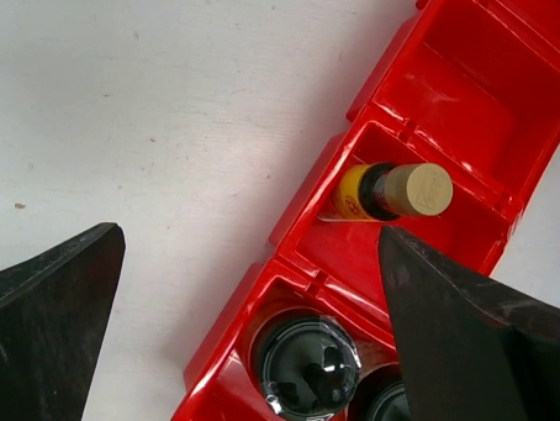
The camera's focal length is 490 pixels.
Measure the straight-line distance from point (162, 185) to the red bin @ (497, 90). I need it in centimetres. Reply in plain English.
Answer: 30.1 cm
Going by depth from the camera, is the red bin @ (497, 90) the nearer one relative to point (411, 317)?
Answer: No
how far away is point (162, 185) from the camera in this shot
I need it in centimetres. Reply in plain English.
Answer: About 36.9 cm.
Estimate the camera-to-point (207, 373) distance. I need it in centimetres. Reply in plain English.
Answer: Roughly 30.1 cm from the viewpoint.
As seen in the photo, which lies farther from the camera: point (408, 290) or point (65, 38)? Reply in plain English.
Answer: point (65, 38)
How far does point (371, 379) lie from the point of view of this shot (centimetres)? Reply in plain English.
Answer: It's about 31.3 cm away.
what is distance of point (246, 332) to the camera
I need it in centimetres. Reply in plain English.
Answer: I'd estimate 31.3 cm.
